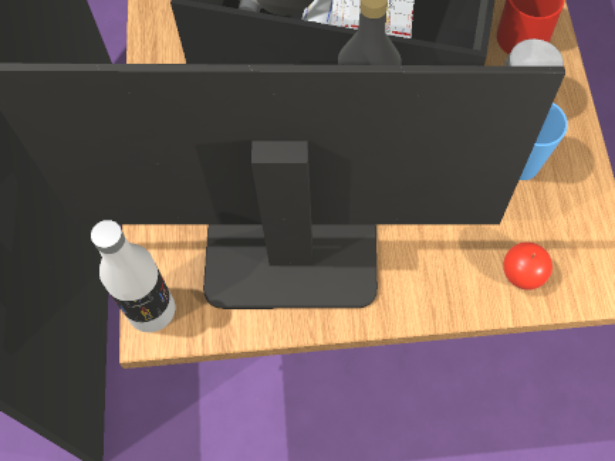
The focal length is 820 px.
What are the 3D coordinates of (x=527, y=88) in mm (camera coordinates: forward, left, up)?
(733, -199, 128)

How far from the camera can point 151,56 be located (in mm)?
1212

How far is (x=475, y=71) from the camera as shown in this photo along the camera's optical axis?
712 millimetres

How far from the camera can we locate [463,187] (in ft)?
2.990

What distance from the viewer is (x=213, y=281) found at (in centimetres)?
105.2

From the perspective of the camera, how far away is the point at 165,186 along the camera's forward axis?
91.9cm

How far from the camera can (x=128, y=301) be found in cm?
93.3

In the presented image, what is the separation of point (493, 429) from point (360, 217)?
77.5cm

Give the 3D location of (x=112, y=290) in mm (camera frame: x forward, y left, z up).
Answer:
(910, 211, -64)

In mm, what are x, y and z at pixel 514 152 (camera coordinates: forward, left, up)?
(838, -213, 80)

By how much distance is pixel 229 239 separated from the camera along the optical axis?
1076mm

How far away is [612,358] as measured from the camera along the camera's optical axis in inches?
64.23

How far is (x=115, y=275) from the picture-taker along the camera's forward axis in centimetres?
89.0
